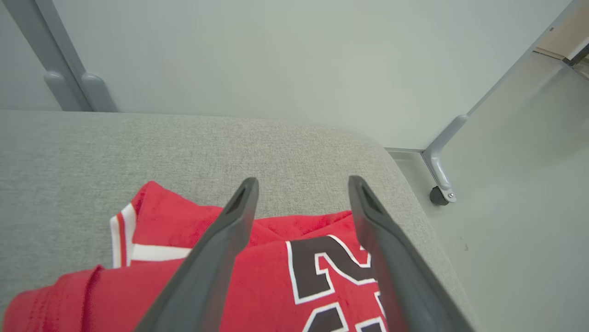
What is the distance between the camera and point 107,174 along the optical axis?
20.4cm

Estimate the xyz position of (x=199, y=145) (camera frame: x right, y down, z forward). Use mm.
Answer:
(-107, -22, 255)

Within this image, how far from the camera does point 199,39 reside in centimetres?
42.8

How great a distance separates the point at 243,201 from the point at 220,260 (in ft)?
0.089

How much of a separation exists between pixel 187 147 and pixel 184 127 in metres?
0.038

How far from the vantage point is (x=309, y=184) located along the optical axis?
0.832ft

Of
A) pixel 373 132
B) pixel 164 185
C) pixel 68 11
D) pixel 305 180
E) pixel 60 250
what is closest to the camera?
pixel 60 250

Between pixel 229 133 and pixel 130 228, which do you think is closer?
pixel 130 228

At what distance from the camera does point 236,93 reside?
53.0 cm

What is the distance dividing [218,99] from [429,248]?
49.9 cm

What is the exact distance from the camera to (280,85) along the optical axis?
1.760 feet

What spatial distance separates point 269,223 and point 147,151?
0.152 m

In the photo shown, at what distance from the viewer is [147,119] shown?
268 millimetres

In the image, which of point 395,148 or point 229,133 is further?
point 395,148

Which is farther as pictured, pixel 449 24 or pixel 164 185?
pixel 449 24

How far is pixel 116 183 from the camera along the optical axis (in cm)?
20.0

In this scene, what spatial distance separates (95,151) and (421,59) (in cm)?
64.8

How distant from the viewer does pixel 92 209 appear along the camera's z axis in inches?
7.07

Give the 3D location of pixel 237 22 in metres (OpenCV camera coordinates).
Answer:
(-0.106, -0.265, 0.417)

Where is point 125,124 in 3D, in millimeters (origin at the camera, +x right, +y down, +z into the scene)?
(-193, -46, 255)

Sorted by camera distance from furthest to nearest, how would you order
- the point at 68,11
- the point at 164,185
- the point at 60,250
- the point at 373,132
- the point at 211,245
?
the point at 373,132, the point at 68,11, the point at 164,185, the point at 60,250, the point at 211,245

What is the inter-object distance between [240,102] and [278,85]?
0.100 m

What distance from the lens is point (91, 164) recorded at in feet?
0.680
